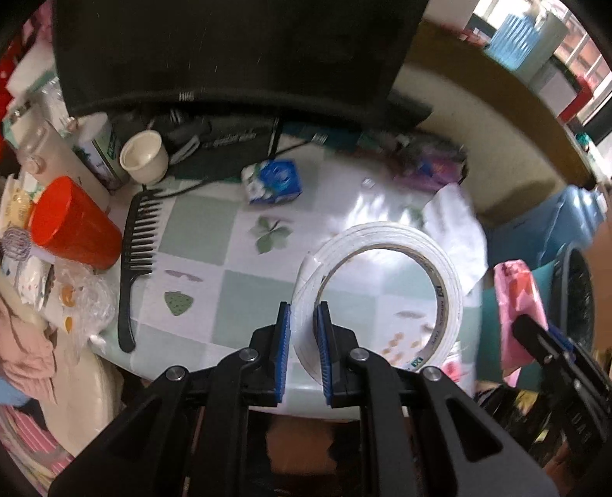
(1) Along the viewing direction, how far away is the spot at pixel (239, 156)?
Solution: 32.8 cm
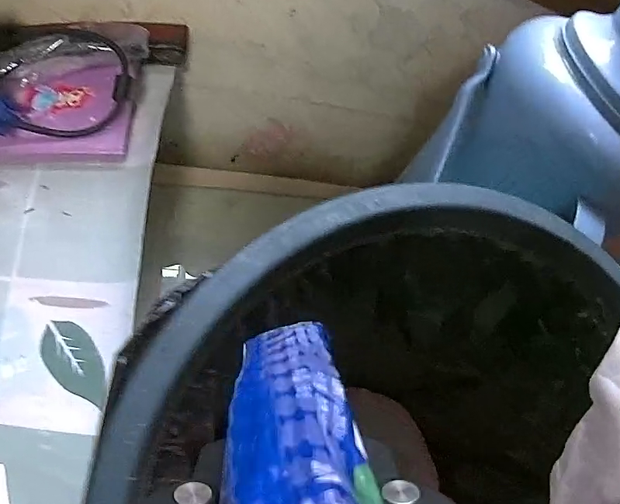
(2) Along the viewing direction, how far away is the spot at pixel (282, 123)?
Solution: 49.5 cm
